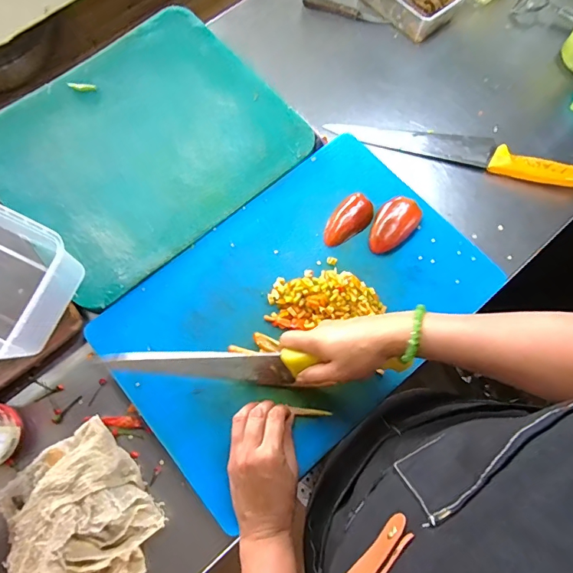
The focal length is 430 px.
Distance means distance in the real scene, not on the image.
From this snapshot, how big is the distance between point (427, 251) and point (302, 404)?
0.250 meters

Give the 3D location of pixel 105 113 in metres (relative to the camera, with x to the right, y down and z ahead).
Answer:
(-0.261, -0.249, 0.620)

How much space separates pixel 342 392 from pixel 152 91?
0.498 metres

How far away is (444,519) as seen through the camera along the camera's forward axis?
217 millimetres

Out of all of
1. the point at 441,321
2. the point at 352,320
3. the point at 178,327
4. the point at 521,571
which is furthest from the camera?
the point at 178,327

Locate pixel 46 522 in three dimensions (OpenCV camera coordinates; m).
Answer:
(-0.240, 0.235, 0.429)

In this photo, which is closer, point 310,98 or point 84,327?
point 84,327

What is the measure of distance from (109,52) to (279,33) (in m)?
0.274

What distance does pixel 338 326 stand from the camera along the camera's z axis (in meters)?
0.437

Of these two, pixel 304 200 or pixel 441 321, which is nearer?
pixel 441 321

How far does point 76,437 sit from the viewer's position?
493mm

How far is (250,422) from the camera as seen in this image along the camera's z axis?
0.445 m

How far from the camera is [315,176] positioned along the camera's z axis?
0.590 meters

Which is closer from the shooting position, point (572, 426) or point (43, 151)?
point (572, 426)

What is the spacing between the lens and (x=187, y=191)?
22.84 inches

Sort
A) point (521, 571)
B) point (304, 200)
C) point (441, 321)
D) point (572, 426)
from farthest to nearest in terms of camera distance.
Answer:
point (304, 200)
point (441, 321)
point (572, 426)
point (521, 571)

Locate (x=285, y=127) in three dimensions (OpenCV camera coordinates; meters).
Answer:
(-0.002, -0.222, 0.601)

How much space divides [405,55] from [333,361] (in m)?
0.520

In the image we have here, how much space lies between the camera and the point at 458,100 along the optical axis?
642 millimetres

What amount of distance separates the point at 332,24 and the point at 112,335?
59.0 centimetres

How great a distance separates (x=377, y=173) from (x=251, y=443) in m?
0.386

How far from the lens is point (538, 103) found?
2.133 feet

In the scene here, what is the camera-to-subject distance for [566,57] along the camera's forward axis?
2.155 feet
